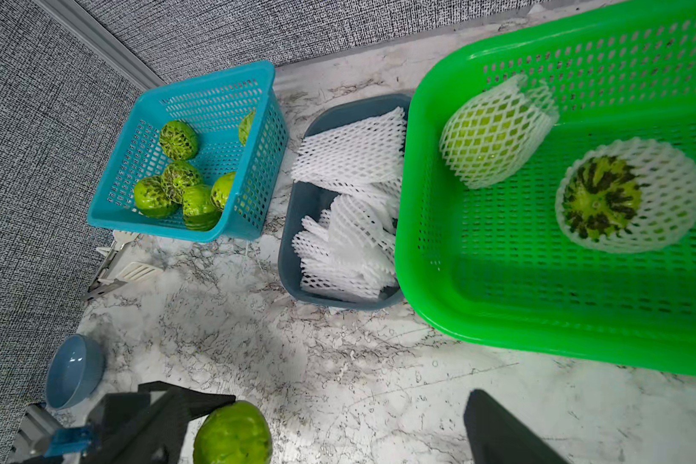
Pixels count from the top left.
In this picture, how far from the camera is the green basket at x=507, y=309?
Answer: 28.6 centimeters
If the gripper were to line up with the green basket at x=507, y=309, would it shift left or right?
Answer: right
Please find the distance between the grey-blue tray at x=329, y=299 and the gripper's fingertips.
Answer: 23.5 centimeters
